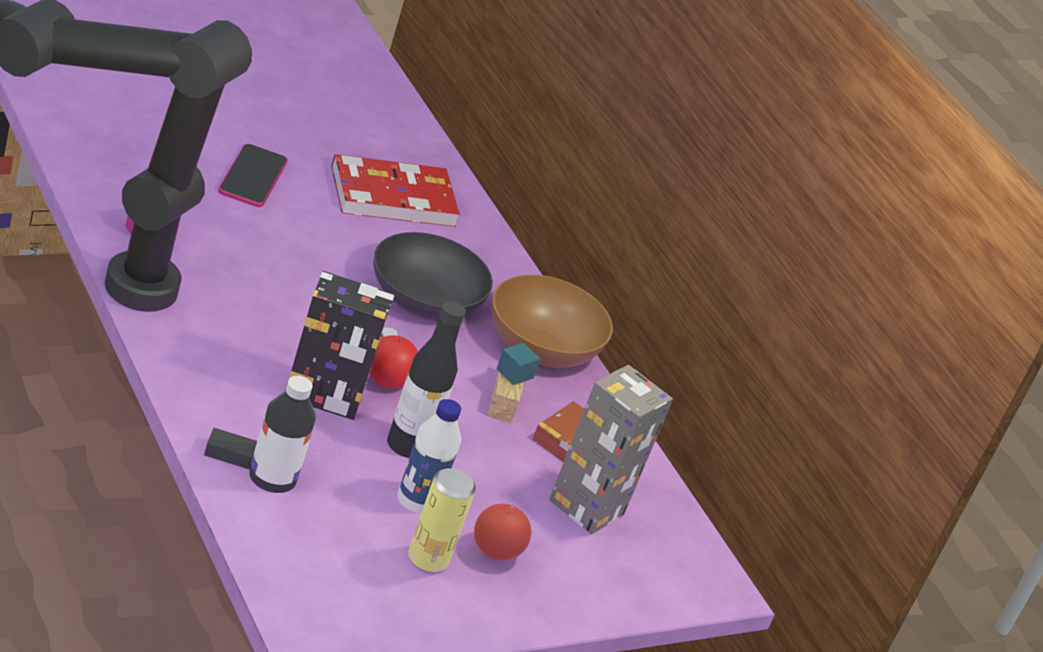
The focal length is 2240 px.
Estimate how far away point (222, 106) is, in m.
3.50
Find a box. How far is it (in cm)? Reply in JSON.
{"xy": [609, 448], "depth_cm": 286.3}
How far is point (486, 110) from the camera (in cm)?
393.2
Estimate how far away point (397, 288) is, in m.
3.15
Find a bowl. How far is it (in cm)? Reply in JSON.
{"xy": [551, 319], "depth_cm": 327.2}
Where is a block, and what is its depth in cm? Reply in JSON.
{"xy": [518, 363], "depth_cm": 305.0}
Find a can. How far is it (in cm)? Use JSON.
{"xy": [442, 520], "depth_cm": 273.1}
